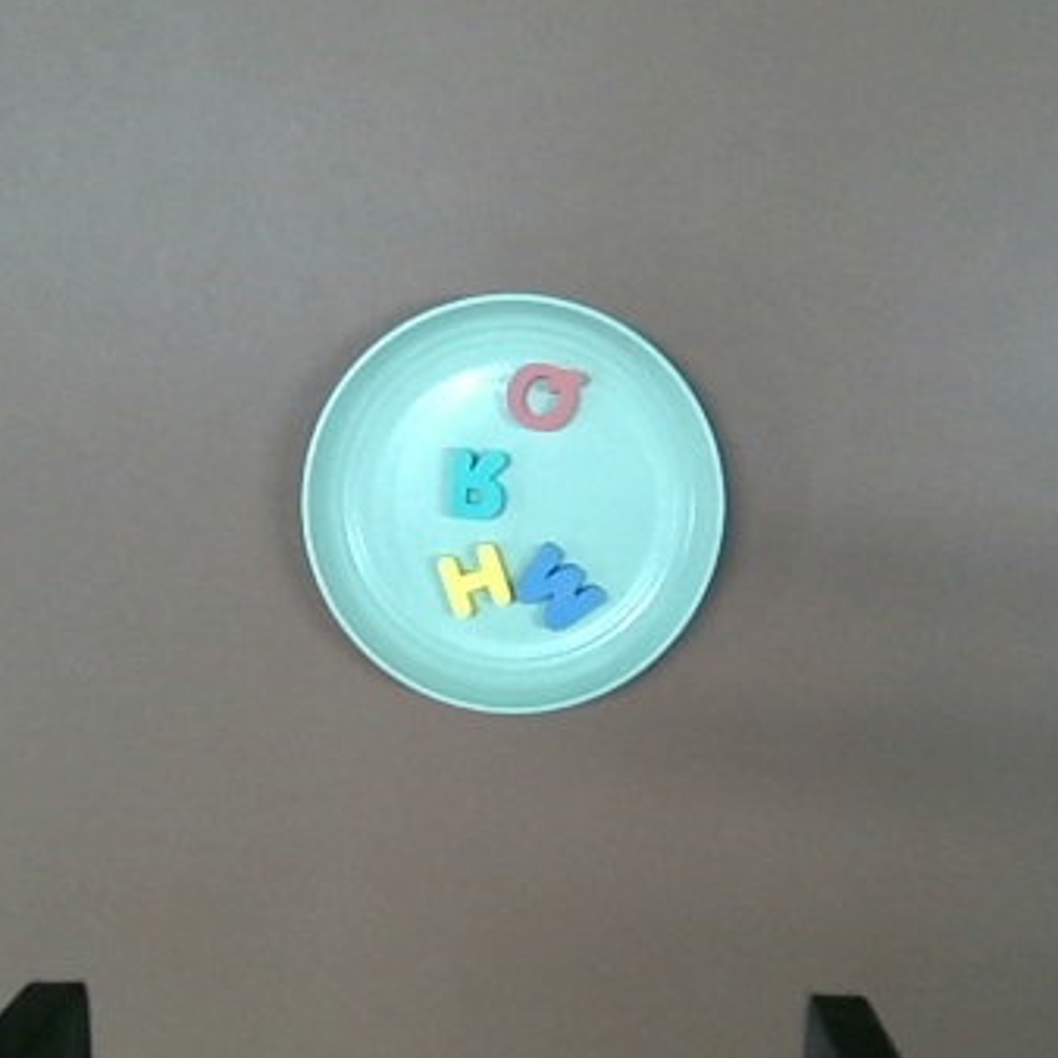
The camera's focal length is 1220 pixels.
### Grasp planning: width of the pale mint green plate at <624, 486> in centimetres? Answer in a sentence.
I'd estimate 19.9 cm.

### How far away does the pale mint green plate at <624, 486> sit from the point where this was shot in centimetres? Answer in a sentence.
It's 59.1 cm away.

